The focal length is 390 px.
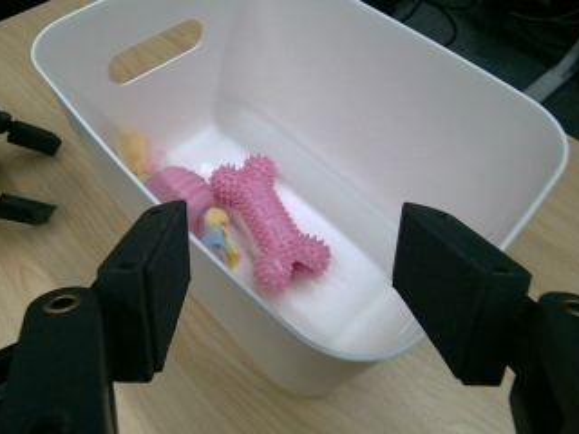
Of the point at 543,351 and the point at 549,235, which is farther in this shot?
the point at 549,235

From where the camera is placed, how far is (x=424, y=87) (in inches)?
10.04

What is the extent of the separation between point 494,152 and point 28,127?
0.359m

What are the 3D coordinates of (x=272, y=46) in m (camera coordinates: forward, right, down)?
(0.321, -0.015, -0.140)

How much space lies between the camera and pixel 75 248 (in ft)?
1.005

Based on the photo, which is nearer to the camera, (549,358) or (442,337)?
(549,358)

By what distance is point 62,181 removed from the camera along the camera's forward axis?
338 mm

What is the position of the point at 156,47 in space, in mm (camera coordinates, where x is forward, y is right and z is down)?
(439, -153, -194)

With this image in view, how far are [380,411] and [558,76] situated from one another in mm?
1607

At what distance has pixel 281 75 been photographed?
335mm

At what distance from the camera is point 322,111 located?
329 millimetres

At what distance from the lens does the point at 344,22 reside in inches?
10.51

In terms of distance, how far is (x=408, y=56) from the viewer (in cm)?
25.0

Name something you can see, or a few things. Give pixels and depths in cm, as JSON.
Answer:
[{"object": "pink rubber bone", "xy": [266, 221], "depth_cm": 29.2}]

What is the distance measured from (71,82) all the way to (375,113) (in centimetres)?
21.0

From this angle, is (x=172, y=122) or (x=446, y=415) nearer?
(x=446, y=415)

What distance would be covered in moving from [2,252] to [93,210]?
0.250ft

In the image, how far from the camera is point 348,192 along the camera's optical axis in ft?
1.128
